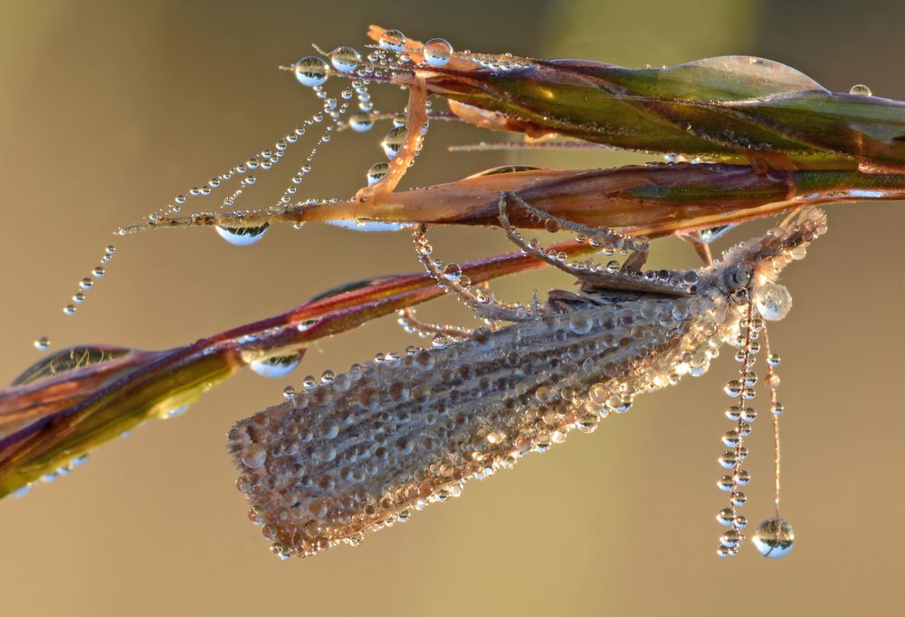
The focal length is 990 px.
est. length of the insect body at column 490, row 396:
0.5 inches
